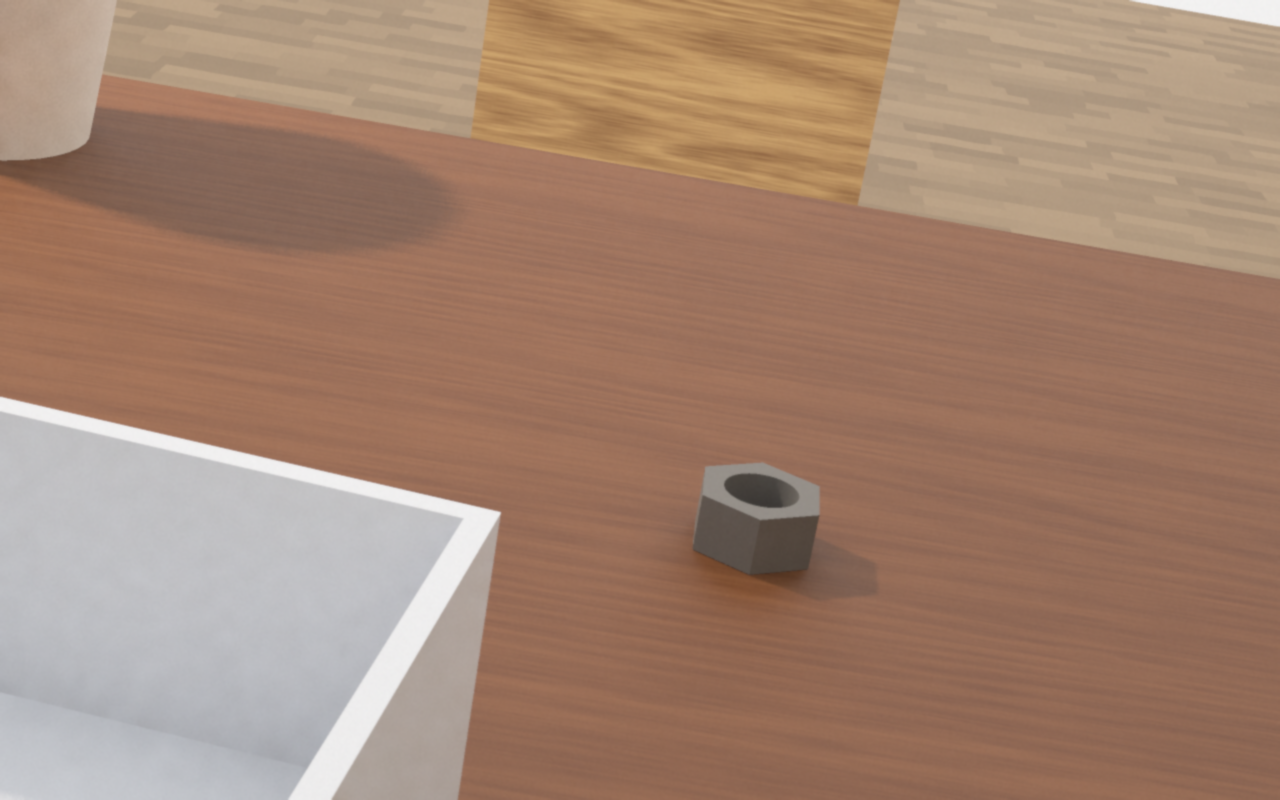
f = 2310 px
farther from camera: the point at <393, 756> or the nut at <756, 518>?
The nut at <756, 518>
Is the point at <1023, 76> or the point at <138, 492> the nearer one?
The point at <138, 492>
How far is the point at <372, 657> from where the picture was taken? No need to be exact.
15 in
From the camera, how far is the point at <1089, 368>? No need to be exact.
25 in
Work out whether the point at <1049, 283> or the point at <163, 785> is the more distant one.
The point at <1049, 283>
